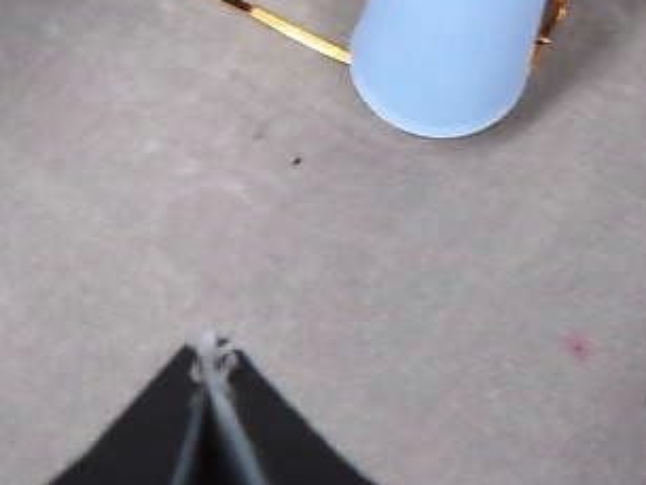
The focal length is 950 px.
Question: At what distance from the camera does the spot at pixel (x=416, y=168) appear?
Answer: Estimated at 48 cm.

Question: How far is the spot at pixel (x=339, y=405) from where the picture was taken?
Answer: 45 cm, roughly.

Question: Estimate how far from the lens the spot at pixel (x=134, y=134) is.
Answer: Depth: 48 cm.

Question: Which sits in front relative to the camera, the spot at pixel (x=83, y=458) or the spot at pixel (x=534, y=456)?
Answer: the spot at pixel (x=83, y=458)

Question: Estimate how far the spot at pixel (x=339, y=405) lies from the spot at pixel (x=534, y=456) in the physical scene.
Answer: approx 9 cm

